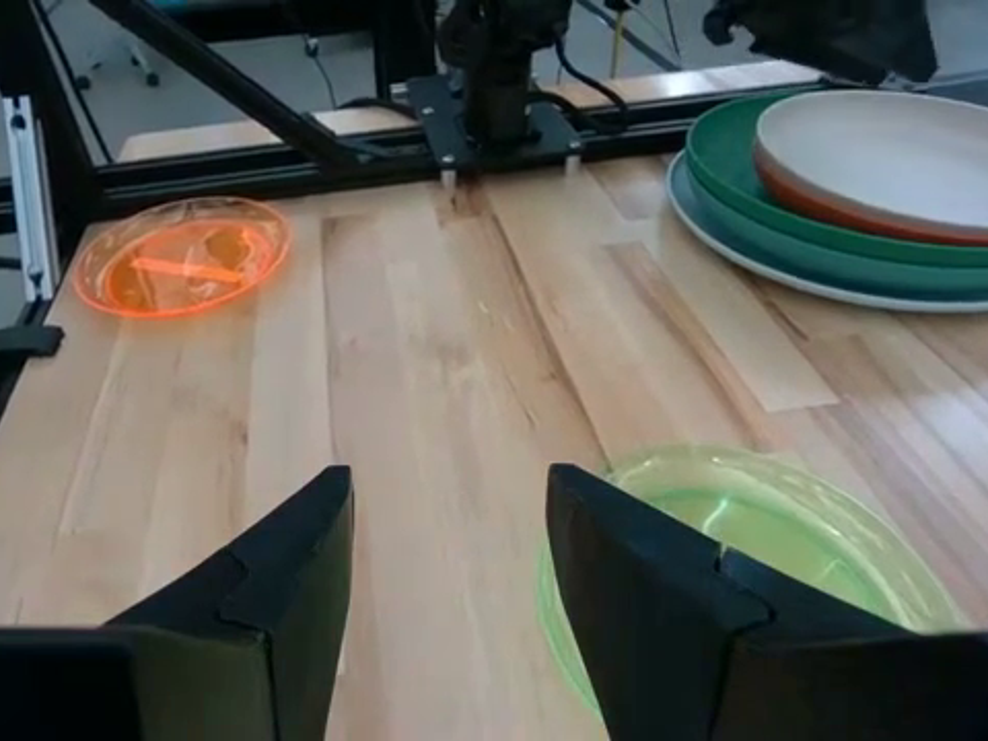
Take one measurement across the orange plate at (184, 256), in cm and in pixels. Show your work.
True span ≈ 15.5 cm
Edges: (72, 280), (288, 237)
Apparent span = sqrt((288 - 72)^2 + (280 - 237)^2) = 220 px
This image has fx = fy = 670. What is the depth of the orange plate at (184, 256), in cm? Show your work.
Depth = focal length * true span / apparent span = 670 * 15.5 / 220 = 47.2 cm
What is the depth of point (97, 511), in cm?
33.2
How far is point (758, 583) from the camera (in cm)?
6.8
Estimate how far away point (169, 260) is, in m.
0.491
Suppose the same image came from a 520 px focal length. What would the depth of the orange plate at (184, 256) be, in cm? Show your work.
Depth = focal length * true span / apparent span = 520 * 15.5 / 220 = 36.6 cm
